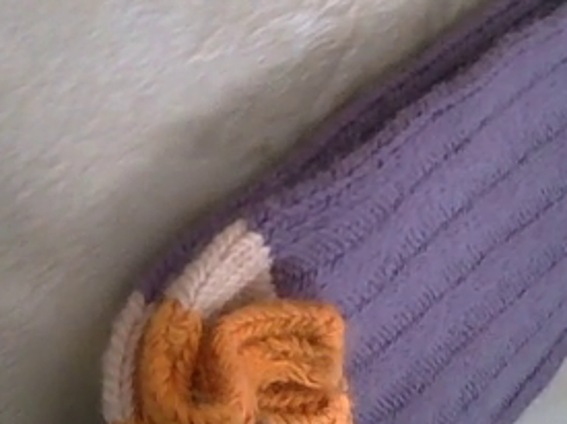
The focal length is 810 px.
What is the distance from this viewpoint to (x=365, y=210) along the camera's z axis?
0.101m

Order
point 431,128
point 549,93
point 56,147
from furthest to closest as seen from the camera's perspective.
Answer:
point 549,93 > point 431,128 > point 56,147

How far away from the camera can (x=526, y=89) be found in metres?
0.120

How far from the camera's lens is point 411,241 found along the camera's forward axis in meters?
0.112

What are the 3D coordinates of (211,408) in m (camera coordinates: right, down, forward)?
(-0.007, 0.019, 0.077)

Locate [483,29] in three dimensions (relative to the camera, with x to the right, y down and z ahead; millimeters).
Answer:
(26, -24, 110)

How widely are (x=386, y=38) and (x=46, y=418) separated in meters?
0.060

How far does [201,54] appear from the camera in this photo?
0.260 ft

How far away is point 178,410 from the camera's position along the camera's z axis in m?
0.075

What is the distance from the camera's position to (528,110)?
124 millimetres

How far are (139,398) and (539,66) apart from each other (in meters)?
0.077

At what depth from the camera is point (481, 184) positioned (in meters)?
0.121

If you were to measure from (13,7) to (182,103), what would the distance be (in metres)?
0.022

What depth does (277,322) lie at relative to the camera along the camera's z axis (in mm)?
87

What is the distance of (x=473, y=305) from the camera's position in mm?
132

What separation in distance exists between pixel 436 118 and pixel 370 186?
0.014m

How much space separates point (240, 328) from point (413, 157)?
0.035 metres

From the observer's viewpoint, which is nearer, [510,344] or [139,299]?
[139,299]

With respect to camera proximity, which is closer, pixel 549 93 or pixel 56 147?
pixel 56 147

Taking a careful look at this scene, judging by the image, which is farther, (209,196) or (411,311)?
(411,311)

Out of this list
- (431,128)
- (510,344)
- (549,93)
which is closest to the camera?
(431,128)

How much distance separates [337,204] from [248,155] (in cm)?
1.3

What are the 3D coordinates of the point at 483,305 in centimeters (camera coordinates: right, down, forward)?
(3.2, 1.5, 13.4)
